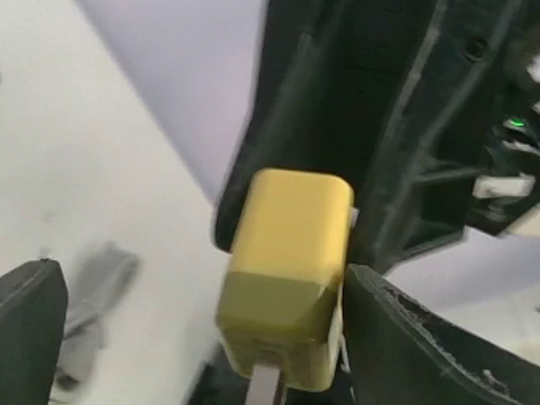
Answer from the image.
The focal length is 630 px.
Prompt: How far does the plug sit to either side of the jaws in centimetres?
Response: right: 1.9

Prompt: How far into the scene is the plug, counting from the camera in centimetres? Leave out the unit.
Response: 14.0

